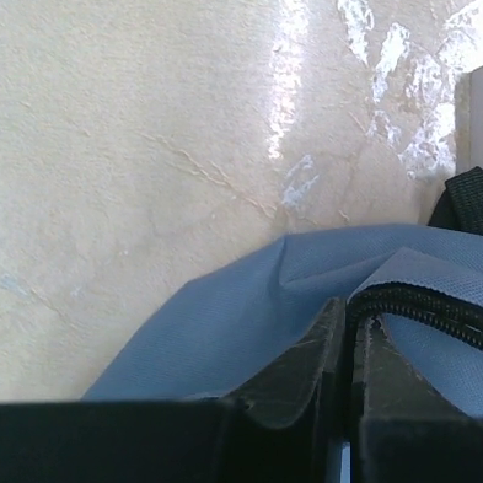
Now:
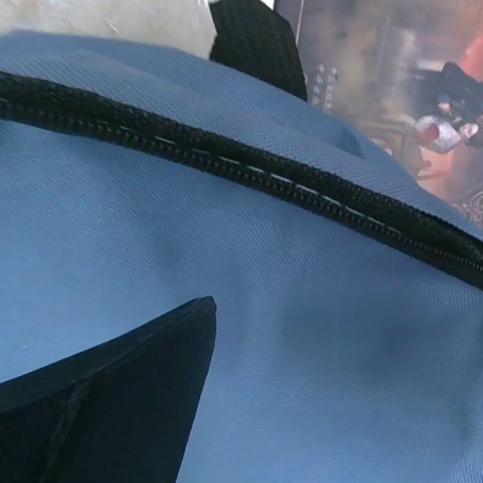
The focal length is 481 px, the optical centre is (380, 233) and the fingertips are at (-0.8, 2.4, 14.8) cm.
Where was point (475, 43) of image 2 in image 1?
out of view
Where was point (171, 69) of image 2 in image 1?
[443, 248]
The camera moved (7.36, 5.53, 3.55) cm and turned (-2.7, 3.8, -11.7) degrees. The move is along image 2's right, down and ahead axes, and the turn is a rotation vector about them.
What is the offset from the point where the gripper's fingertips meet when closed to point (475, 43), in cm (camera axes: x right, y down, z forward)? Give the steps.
Same point in image 1: out of view, so can't triangulate
Depth ~ 18.1 cm
Right of the camera = (x - centre x) * depth / focal length = (475 - 380) * 18.1 / 481 = 3.6 cm
Down from the camera = (y - centre y) * depth / focal length = (43 - 233) * 18.1 / 481 = -7.1 cm
Offset = (right, down, depth) - fingertips = (3.6, -7.1, 18.1) - (-0.8, 2.4, 14.8) = (4.4, -9.5, 3.3) cm
Between the fingers? no
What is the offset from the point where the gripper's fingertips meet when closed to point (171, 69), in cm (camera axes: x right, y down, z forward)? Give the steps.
Same point in image 1: (443, 248)
Lens distortion: small
With the camera's turn undone = (443, 248) rotated by (2.7, -3.8, 11.7) degrees = (409, 235)
Disparity in x = 409 - 171 = 238 px
Pixels from centre = 409 - 380 = 29 px
Depth = (focal length * move right - pixels from centre * move ahead) / disparity = (481 * 7.36 - 29 * 3.55) / 238 = (3540.16 - 102.95) / 238 = 3437.21 / 238 = 14.4 cm
Right of the camera = (x - centre x) * depth / focal length = (171 - 380) * 14.4 / 481 = -6.3 cm
Down from the camera = (y - centre y) * depth / focal length = (69 - 233) * 14.4 / 481 = -4.9 cm
Offset = (right, down, depth) - fingertips = (-6.3, -4.9, 14.4) - (-0.8, 2.4, 14.8) = (-5.5, -7.3, -0.4) cm
Between the fingers? no
